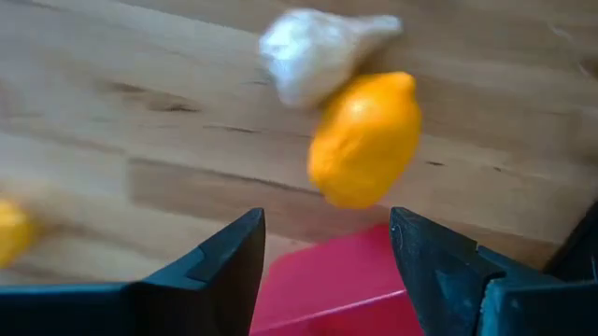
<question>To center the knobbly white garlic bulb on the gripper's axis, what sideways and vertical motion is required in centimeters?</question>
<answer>0.6 cm left, 6.1 cm up</answer>
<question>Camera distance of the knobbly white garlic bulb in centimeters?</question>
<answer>13.1 cm</answer>
